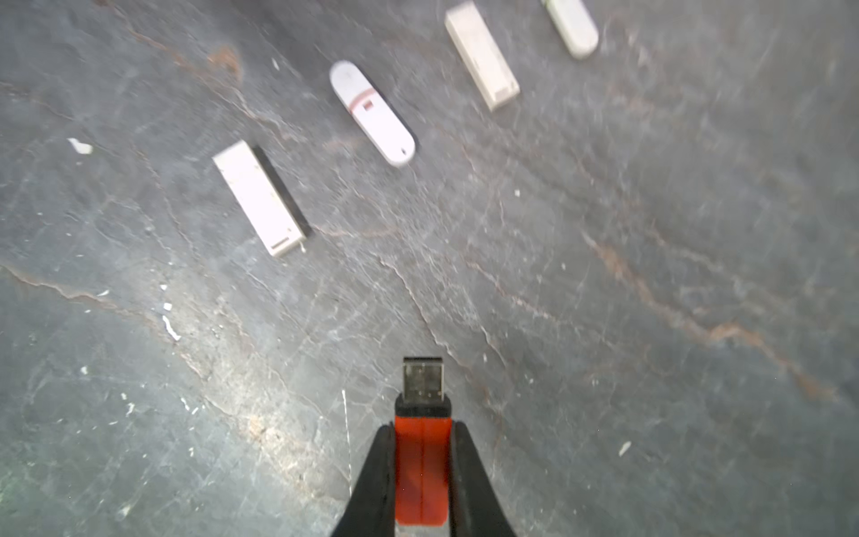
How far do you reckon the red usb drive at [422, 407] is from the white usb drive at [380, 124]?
134 mm.
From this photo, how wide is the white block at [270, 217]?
18 mm.
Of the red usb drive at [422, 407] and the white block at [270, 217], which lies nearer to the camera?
The red usb drive.
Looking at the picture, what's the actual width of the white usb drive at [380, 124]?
19 mm.
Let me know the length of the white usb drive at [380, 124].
64 mm.
